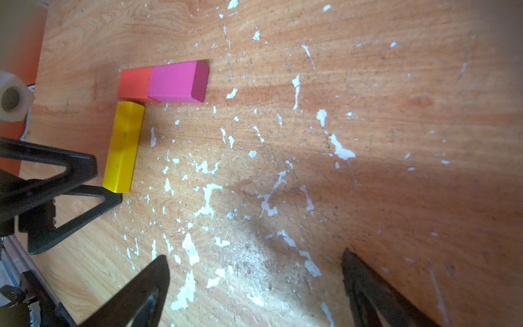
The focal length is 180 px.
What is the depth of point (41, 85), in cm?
40.4
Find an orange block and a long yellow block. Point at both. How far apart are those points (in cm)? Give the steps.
Orange block: pixel (135, 78), depth: about 19.4 cm
Long yellow block: pixel (126, 127), depth: about 19.5 cm
Difference in the image plane: about 4.9 cm
Depth difference = 19.5 - 19.4 = 0.1 cm
Distance = sqrt(difference in the image plane^2 + depth difference^2) = sqrt(4.9^2 + 0.1^2) = 4.9 cm
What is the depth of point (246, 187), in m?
0.13
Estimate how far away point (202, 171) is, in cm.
15.6
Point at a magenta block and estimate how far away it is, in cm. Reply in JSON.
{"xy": [178, 81], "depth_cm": 15.9}
